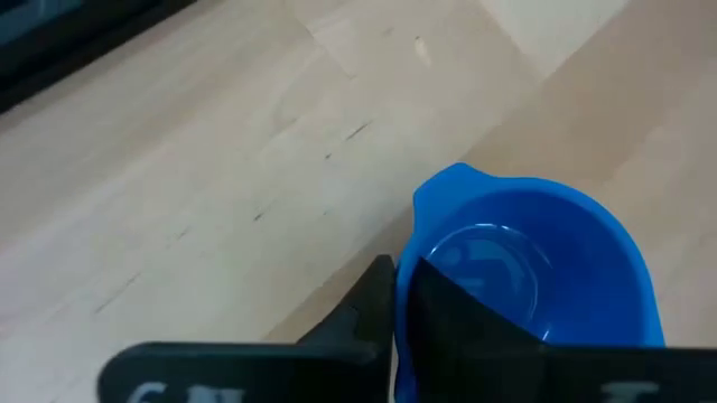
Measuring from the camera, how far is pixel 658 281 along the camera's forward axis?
15.0 cm

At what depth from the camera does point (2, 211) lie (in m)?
0.11

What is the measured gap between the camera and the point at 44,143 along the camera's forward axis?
11.1 cm

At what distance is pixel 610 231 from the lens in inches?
4.20

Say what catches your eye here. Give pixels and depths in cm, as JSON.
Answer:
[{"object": "blue cup", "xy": [527, 281], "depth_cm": 12.6}]

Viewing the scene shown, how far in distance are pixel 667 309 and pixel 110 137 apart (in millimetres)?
220

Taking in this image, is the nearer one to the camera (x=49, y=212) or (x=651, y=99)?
(x=49, y=212)

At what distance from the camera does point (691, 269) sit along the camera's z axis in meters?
0.15

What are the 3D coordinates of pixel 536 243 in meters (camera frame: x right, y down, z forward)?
(0.060, 0.013, 0.125)

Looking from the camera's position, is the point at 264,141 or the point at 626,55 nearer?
the point at 264,141

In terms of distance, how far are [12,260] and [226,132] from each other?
0.07 metres

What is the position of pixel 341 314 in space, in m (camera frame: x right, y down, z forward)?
(-0.004, 0.021, 0.069)

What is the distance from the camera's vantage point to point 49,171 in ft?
0.36

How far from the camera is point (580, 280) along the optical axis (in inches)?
4.61

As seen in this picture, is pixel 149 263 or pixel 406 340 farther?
pixel 149 263

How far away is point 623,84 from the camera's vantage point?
0.16 m

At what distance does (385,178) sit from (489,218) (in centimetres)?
3.9

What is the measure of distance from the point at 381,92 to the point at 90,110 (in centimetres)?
9.8
